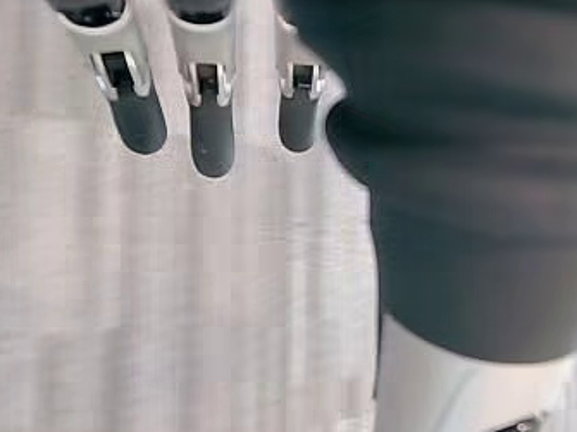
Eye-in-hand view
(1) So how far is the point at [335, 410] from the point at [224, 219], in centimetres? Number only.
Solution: 34.5
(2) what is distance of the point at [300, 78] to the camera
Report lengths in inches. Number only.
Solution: 6.1
